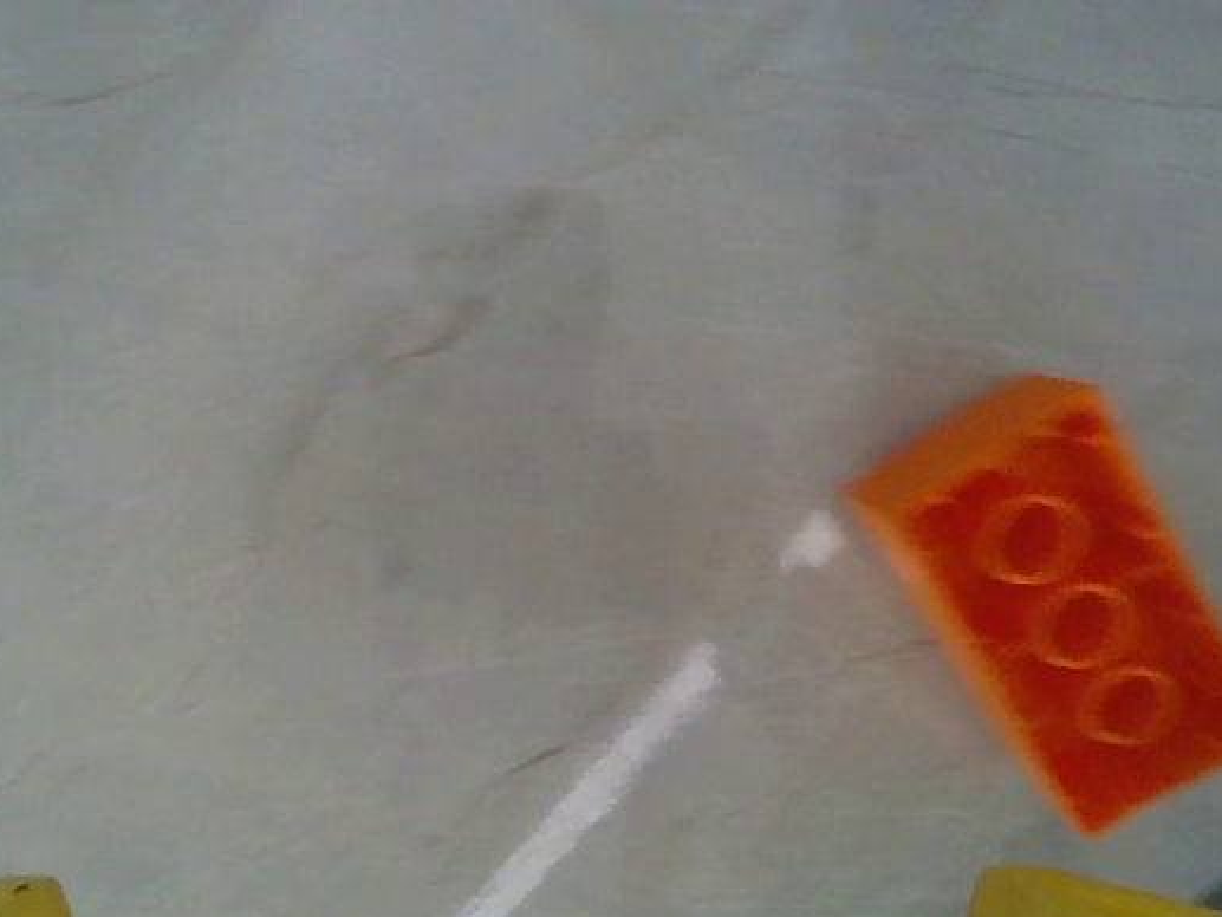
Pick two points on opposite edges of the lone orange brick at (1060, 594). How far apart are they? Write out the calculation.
Physical span ≈ 6.6 cm
Edge pixels: (957, 414), (1171, 787)
Span in pixels = √((1171 - 957)² + (787 - 414)²) = 430 px
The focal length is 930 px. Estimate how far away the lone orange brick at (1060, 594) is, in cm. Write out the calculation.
Depth = focal length · physical span / span in pixels = 930 · 6.6 / 430 = 14.3 cm
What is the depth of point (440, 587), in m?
0.154
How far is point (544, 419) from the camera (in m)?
0.145
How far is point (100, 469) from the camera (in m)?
0.148
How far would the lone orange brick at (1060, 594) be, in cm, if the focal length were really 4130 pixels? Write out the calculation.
Depth = focal length · physical span / span in pixels = 4130 · 6.6 / 430 = 63.4 cm
